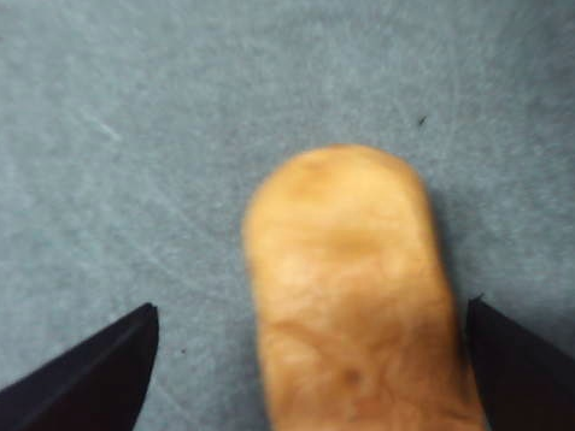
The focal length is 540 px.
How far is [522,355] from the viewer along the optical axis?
0.094 meters

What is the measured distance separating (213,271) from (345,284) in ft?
0.188

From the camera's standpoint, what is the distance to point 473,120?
172mm

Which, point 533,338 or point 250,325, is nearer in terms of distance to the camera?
point 533,338

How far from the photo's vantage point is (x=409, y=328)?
120mm

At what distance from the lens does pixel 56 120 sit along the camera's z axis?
17.4 centimetres

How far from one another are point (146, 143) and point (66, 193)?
0.093 feet

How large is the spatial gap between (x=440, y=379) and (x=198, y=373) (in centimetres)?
7.6

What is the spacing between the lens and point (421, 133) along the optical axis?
172 millimetres

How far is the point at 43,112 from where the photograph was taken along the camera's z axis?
0.573ft

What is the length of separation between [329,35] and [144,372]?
4.65 inches

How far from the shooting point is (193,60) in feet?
0.577

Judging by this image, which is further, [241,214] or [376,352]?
[241,214]

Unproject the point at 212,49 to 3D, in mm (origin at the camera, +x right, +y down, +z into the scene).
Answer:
(-24, -54, 176)

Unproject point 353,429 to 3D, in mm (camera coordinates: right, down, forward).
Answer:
(14, 46, 118)

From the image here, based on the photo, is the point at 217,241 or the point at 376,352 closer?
the point at 376,352

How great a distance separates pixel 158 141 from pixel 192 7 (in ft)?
0.152

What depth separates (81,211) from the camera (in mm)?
171

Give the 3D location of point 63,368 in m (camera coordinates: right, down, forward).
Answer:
(-0.037, 0.026, 0.094)

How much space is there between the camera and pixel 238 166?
0.563ft

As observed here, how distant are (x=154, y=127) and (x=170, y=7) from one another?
0.041 m
